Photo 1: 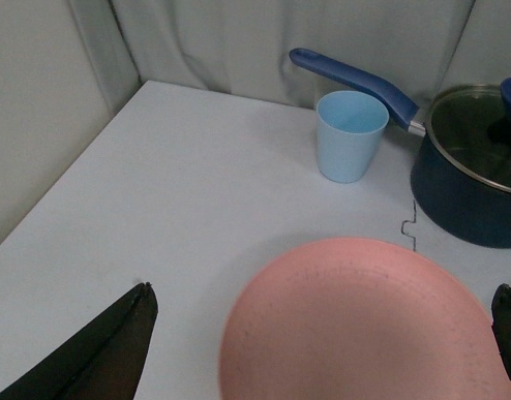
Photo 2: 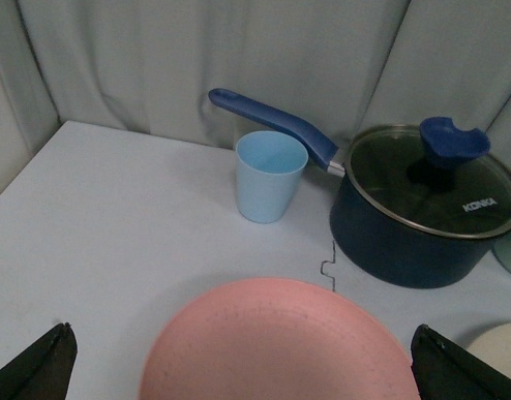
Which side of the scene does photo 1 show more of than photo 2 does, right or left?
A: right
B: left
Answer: B
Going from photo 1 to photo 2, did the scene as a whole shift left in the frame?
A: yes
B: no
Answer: A
